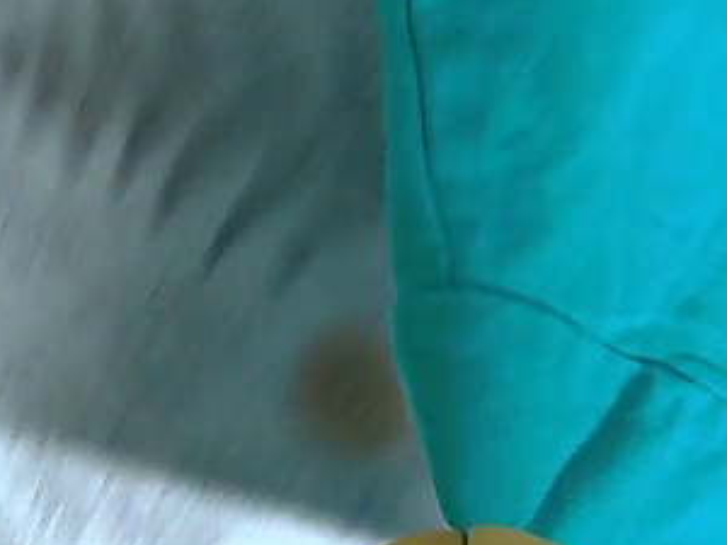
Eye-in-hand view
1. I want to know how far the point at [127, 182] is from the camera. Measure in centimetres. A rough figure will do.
26
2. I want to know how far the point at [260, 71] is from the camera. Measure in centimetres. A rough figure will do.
28
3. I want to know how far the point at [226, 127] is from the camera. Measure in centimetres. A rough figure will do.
28
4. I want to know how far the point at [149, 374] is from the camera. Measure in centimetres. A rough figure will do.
26
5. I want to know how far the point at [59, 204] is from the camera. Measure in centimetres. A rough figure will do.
25
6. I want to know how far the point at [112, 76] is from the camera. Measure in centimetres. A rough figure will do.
26
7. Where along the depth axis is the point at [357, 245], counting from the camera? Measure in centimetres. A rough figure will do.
29
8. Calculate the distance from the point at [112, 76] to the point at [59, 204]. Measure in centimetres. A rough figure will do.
4
